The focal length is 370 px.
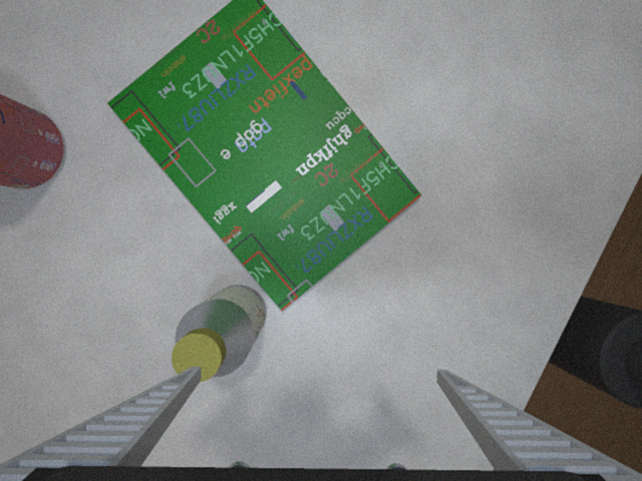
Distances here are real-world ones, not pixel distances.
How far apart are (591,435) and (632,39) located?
1310 mm

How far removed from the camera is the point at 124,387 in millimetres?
350

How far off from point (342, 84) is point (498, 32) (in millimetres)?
157

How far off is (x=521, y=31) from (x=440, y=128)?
0.120 m

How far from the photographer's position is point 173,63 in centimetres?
33.4

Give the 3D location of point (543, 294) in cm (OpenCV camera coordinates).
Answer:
(21.5, 5.2, 35.8)

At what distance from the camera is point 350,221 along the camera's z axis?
34.0cm

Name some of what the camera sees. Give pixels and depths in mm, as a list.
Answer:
- book (265,148): 337 mm
- bottle (220,332): 242 mm

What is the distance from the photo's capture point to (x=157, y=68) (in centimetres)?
33.3

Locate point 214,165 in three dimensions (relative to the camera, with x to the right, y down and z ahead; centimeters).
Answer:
(-9.7, -6.8, 33.6)

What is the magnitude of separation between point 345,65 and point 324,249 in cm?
17.4

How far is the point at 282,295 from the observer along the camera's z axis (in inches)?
13.38

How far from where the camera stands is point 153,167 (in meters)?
0.347

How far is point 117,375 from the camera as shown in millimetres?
350

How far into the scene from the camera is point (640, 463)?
3.946 ft
